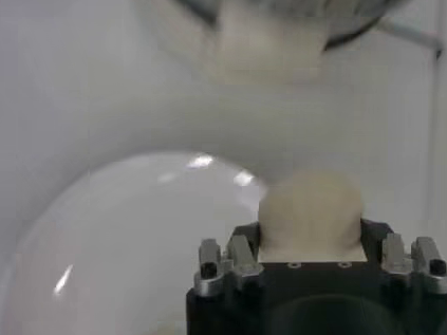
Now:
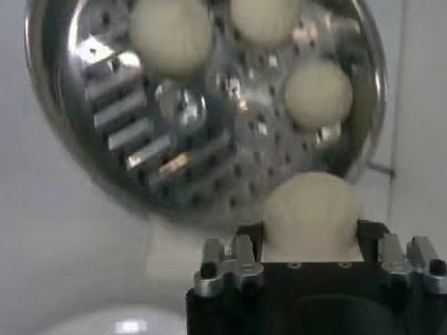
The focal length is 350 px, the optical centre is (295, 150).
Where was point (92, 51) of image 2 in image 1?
out of view
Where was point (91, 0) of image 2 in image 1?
out of view
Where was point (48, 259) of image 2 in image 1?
[104, 109]
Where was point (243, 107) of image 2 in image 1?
out of view
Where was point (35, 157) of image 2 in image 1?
[84, 9]
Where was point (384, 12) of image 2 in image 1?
out of view
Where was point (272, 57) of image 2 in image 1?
out of view
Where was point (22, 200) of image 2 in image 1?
[75, 50]
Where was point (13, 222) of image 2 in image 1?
[68, 71]
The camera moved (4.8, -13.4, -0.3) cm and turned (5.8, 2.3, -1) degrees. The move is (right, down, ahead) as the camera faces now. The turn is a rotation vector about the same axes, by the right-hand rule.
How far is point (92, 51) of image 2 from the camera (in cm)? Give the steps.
In image 1: out of view, so can't triangulate
Depth ≈ 30.8 cm
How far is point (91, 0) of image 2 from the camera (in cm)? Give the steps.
In image 1: out of view, so can't triangulate
Depth ≈ 31.3 cm
